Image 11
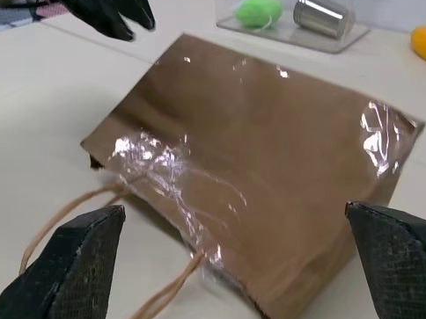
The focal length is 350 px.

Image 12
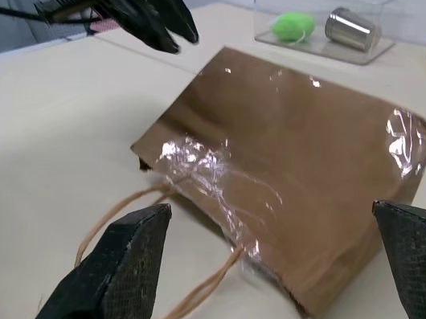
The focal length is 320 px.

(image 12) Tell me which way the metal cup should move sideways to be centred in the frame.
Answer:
left
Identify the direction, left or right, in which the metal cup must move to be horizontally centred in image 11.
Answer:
left
